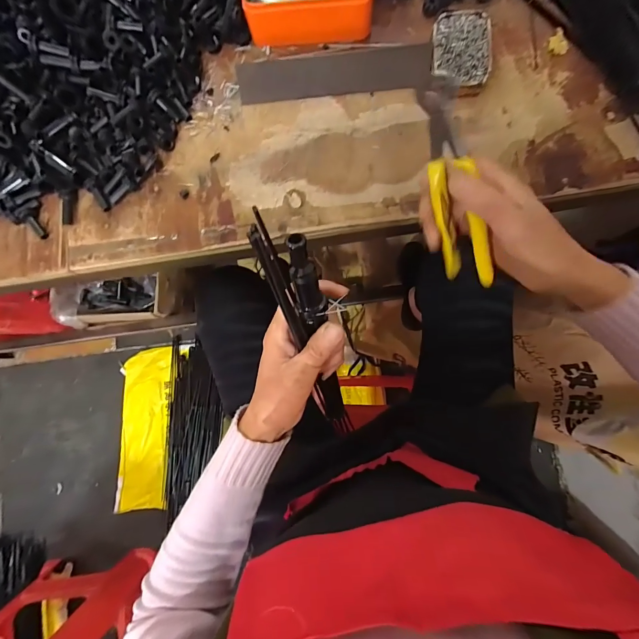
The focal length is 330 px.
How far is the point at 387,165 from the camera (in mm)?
378

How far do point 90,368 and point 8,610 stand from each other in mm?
666

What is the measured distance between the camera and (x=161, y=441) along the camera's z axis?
1081 mm

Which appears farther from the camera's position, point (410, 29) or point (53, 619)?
point (53, 619)

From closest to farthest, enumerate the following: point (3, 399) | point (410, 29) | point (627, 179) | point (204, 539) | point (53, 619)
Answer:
point (204, 539)
point (627, 179)
point (410, 29)
point (53, 619)
point (3, 399)

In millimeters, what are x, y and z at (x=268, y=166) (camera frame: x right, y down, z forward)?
(-60, -178, 389)

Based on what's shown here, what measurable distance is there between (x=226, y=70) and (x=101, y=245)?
261mm

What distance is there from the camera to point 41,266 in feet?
1.297

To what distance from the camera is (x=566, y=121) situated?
0.358 m

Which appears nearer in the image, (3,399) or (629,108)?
(629,108)

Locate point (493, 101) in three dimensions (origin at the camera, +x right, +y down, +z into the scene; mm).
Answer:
(195, -245, 373)

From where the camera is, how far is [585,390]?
25.47 inches

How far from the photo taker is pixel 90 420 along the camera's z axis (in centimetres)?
113.5

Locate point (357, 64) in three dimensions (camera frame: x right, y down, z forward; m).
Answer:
(0.043, -0.284, 0.371)

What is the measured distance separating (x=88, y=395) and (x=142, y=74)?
3.569 ft

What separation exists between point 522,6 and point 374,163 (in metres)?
0.238

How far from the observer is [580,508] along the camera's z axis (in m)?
0.899

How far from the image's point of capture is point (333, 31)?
38.8 centimetres

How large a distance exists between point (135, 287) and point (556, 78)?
100.3 centimetres

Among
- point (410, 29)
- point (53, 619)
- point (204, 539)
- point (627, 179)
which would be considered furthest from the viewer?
point (53, 619)

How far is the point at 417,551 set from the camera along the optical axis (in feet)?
0.729

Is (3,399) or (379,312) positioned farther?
(3,399)

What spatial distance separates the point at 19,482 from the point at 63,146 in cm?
126.0
